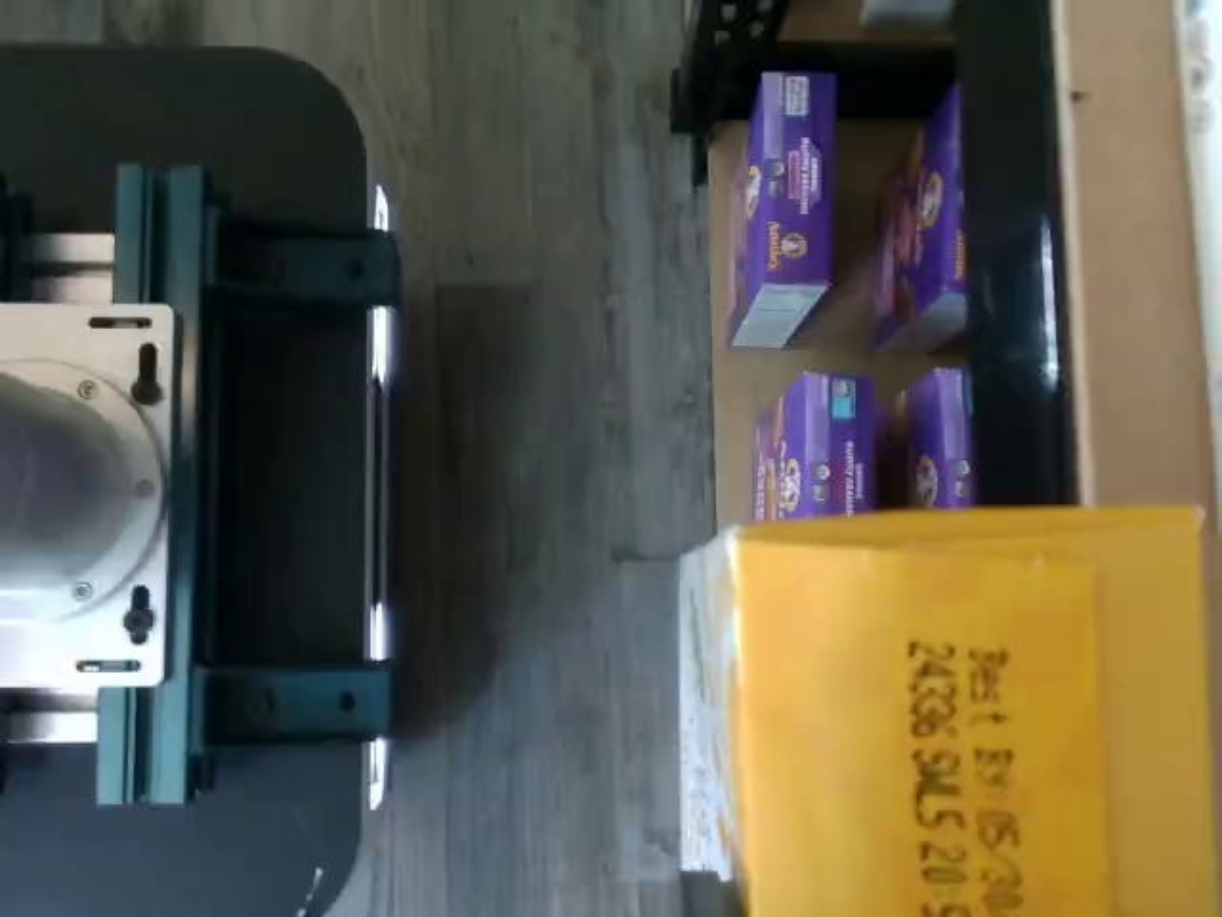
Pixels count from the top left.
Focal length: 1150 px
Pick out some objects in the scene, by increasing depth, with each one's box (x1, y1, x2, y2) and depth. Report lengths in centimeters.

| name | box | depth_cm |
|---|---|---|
| purple box | [773, 373, 874, 520] | 72.8 |
| purple box | [729, 73, 836, 348] | 74.2 |
| purple box | [897, 369, 976, 508] | 75.2 |
| purple box | [874, 88, 966, 352] | 80.7 |
| purple box | [752, 407, 777, 522] | 84.8 |

